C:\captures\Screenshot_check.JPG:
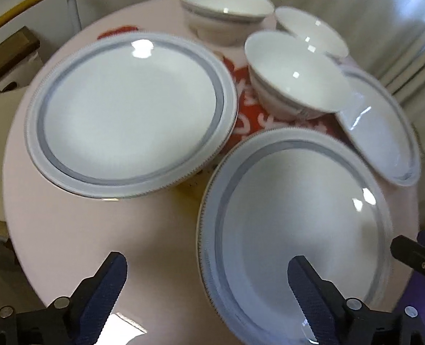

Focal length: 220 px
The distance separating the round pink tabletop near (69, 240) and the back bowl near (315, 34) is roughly 62cm.
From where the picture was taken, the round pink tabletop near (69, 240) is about 22cm away.
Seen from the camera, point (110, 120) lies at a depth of 26cm.
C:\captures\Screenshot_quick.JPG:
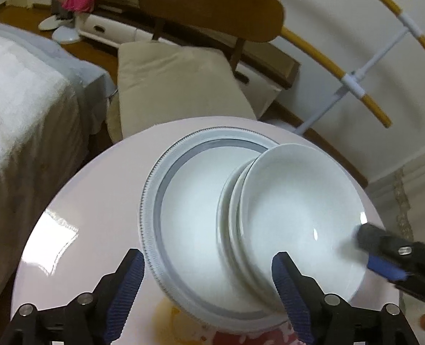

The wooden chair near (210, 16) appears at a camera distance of 61cm.
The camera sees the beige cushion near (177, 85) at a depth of 66cm.
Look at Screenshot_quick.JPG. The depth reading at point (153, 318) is 19cm.
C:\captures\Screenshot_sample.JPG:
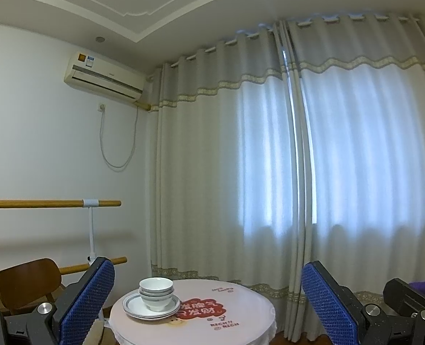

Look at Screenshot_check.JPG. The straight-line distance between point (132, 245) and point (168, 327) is 10cm.
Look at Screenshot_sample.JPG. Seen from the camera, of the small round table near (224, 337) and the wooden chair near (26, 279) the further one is the wooden chair.
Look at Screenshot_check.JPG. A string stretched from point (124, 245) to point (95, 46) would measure 26cm.
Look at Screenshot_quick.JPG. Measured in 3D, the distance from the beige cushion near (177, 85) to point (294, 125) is 103cm.
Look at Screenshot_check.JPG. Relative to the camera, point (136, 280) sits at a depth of 22cm.
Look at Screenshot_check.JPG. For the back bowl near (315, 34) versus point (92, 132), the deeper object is the back bowl near (315, 34).
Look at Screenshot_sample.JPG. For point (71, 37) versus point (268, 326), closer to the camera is point (268, 326).
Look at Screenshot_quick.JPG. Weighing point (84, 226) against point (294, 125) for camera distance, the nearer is point (84, 226).
